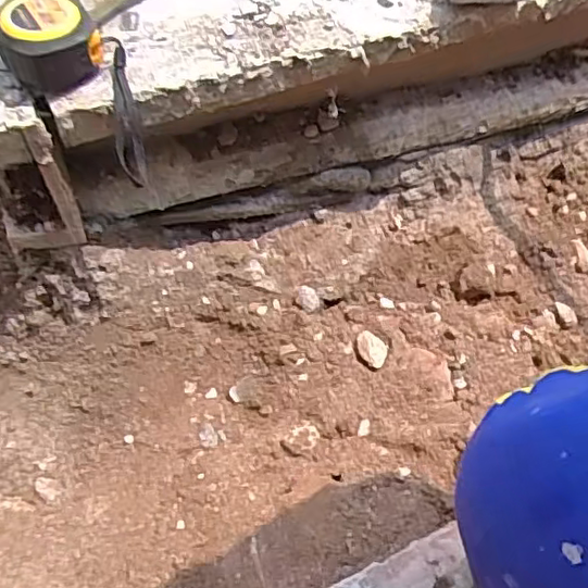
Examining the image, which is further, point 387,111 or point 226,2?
point 226,2

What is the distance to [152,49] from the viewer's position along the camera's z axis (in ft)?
1.862

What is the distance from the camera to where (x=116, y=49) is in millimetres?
542

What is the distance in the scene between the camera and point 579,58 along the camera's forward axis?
0.804 metres

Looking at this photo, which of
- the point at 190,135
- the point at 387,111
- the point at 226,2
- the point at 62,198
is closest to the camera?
the point at 62,198

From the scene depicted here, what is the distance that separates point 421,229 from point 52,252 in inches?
16.52

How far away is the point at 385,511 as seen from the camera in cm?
63.4

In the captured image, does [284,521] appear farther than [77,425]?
No

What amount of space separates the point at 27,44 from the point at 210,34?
159 millimetres

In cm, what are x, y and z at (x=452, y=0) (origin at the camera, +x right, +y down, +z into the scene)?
(14.8, -27.4, 60.3)

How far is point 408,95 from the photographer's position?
29.56 inches

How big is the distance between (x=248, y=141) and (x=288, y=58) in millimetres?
136

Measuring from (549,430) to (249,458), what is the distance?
17.57 inches

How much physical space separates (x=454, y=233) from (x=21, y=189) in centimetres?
49.1

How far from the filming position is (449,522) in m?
0.619

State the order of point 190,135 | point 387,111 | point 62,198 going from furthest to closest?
point 387,111 > point 190,135 > point 62,198

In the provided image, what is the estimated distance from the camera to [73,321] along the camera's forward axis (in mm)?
681

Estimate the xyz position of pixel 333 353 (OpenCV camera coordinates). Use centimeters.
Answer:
(4.3, 6.5, 71.5)

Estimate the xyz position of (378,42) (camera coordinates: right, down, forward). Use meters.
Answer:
(0.080, -0.236, 0.610)

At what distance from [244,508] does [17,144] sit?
1.268ft

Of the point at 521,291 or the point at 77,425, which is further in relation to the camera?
the point at 521,291

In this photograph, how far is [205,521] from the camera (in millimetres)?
628

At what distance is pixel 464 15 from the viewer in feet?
2.041
